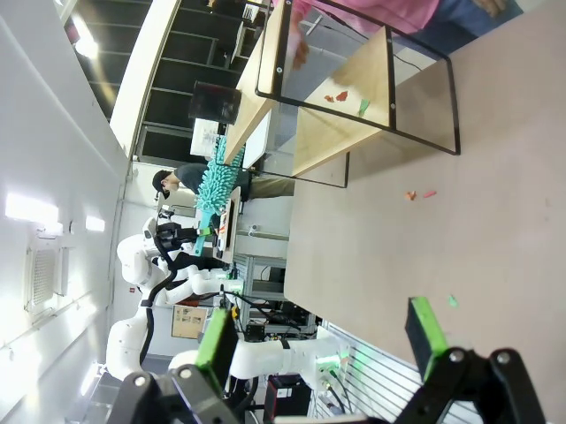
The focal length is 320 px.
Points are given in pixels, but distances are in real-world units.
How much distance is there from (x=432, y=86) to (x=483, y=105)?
156 millimetres

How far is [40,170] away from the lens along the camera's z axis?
2.32 meters

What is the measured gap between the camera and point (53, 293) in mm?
2718

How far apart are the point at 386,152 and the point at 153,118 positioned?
19.656 feet

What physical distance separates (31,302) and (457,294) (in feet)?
10.12

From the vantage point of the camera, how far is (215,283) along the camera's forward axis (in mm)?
2200

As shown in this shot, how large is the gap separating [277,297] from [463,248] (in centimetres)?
196.5

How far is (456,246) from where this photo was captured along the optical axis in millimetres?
458

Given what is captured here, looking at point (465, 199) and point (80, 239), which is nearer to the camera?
point (465, 199)

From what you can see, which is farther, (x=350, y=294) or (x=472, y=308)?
(x=350, y=294)

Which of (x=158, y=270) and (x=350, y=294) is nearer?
(x=350, y=294)

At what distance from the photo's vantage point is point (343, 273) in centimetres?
85.2

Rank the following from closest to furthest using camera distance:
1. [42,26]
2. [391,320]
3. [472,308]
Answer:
[472,308] → [391,320] → [42,26]

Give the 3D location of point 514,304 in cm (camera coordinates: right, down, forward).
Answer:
(31.2, 11.0, 32.8)

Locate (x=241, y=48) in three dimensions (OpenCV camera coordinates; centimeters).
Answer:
(-60.1, -302.6, 508.1)

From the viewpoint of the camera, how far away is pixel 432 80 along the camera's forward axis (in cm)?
54.9

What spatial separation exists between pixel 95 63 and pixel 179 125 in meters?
2.17

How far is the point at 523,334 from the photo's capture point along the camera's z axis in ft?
0.99

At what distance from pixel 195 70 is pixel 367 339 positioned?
615.4 cm

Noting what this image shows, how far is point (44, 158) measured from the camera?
7.734 ft

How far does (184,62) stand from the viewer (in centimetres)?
553.9

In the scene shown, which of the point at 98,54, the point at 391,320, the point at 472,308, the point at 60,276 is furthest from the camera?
the point at 98,54

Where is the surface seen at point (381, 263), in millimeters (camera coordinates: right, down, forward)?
(231, 95, 675)
